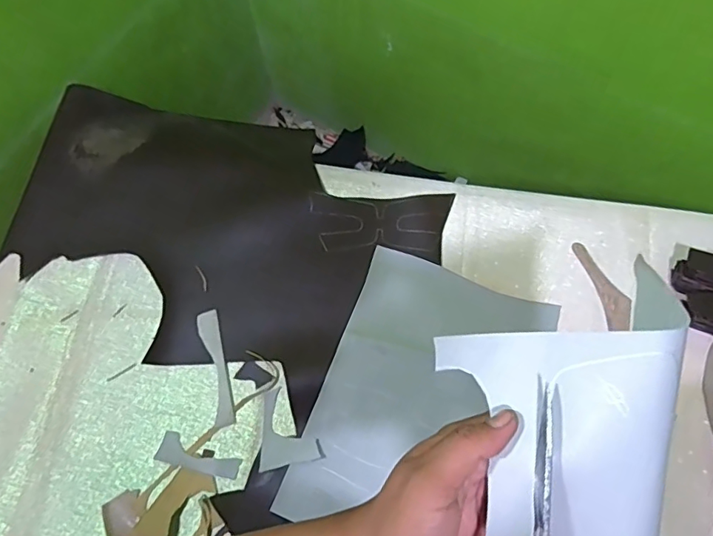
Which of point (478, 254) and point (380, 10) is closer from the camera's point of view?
point (478, 254)

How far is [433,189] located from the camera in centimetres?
79.4

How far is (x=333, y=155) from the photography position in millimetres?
1565

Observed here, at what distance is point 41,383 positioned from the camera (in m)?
0.714

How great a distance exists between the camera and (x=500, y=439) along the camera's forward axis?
0.291 metres

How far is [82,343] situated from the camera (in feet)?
2.401

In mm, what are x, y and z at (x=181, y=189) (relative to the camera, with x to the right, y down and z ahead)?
(-261, -117, 780)

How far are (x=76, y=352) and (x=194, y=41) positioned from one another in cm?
80.1

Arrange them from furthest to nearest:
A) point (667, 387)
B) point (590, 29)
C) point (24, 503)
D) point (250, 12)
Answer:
point (250, 12) > point (590, 29) > point (24, 503) > point (667, 387)

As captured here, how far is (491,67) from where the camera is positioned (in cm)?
112.6

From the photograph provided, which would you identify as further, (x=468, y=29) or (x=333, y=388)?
(x=468, y=29)

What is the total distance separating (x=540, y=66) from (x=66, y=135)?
34.66 inches

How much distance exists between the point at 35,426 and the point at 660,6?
3.697 feet

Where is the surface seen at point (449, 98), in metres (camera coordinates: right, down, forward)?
(0.227, -0.414, 1.280)

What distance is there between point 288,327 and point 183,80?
0.818 metres

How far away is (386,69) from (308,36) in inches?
8.53

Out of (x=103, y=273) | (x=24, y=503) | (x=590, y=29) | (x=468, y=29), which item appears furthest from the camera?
(x=468, y=29)

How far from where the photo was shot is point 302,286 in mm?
747

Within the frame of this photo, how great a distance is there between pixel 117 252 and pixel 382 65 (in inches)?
31.46

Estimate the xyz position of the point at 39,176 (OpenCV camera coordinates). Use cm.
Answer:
(-48.6, -14.0, 80.1)

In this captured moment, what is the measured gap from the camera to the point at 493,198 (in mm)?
792

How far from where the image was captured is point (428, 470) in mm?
285
